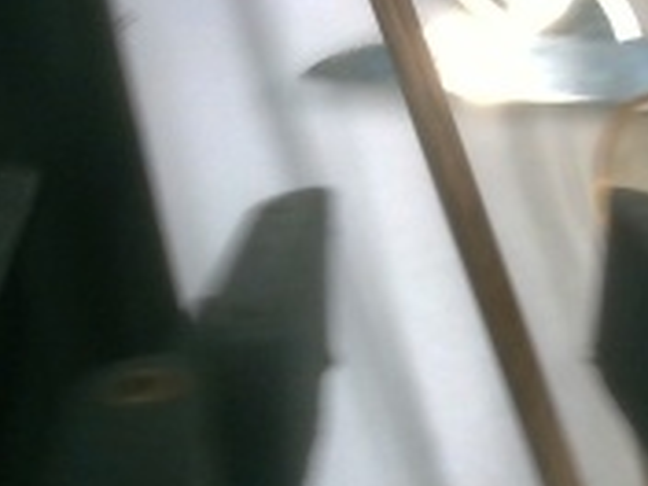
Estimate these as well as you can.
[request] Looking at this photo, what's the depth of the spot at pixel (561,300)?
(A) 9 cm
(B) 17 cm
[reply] (B)
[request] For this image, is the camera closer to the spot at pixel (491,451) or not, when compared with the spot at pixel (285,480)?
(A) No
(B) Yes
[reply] (A)
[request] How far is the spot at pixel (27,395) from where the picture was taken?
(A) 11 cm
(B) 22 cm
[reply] (B)
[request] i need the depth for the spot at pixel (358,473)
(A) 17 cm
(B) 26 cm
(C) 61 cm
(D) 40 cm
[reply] (A)
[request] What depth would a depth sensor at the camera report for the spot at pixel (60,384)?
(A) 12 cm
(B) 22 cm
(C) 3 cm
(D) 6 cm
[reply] (B)
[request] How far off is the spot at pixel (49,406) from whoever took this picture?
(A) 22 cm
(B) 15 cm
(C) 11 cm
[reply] (A)
